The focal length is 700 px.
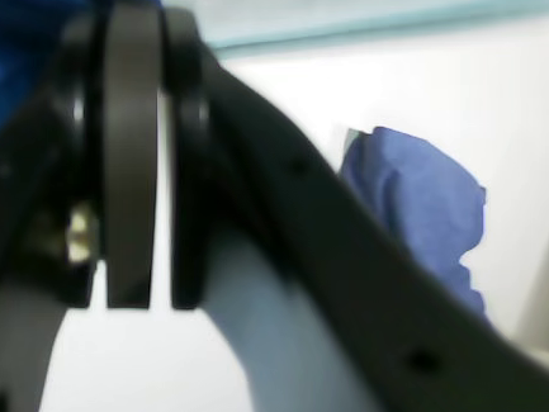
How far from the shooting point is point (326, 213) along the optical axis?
78 millimetres

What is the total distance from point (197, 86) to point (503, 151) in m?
1.108

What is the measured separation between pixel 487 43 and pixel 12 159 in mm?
1105

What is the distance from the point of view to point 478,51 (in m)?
1.080

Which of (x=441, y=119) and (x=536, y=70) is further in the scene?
(x=536, y=70)

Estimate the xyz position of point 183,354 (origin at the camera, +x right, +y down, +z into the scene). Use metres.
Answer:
(-0.087, 0.135, 0.661)

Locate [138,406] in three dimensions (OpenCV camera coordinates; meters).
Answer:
(-0.121, 0.173, 0.624)

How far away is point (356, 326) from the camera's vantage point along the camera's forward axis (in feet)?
0.211

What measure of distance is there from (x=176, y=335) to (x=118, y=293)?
0.568 meters

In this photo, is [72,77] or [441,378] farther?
[72,77]

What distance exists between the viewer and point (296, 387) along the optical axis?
2.95 inches

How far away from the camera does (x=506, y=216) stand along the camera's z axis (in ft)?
3.782

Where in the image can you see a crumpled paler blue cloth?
(422, 208)

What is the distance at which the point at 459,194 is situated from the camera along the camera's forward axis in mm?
930

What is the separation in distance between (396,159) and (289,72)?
0.167 m

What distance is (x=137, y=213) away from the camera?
0.092 meters

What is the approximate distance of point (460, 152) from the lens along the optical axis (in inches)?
41.13

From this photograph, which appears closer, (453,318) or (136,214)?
(453,318)
